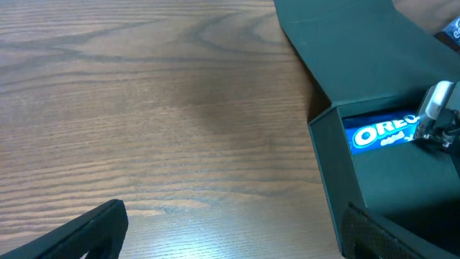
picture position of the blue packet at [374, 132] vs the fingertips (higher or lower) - higher
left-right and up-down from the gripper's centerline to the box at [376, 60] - right by 19.5 cm / up by 1.9 cm
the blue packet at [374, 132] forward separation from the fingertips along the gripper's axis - 19.3 cm
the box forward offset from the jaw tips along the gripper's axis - 25.1 cm
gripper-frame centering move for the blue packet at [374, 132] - right by 18.2 cm / down by 6.0 cm
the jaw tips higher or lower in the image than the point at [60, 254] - higher
